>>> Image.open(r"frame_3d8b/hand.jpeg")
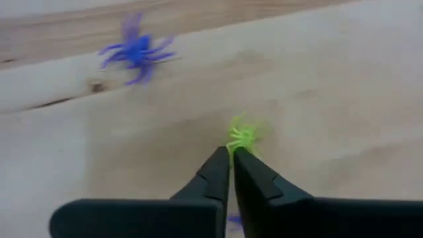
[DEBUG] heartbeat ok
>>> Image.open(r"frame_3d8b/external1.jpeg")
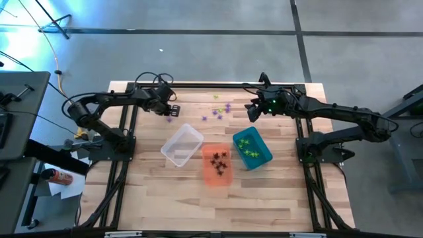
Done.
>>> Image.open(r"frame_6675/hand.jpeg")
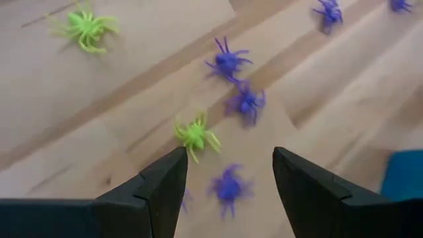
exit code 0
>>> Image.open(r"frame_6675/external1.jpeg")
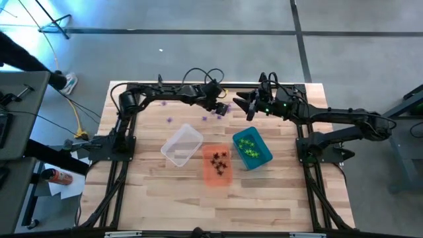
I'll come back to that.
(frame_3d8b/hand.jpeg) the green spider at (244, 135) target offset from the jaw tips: right: 7 mm, up: 9 mm, forward: 9 mm
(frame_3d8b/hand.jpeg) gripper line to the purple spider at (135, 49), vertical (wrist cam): up: 53 mm
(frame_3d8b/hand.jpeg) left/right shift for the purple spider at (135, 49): left: 47 mm
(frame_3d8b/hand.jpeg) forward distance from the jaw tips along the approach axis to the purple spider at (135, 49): 12 mm
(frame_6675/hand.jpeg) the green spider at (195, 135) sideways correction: left: 22 mm
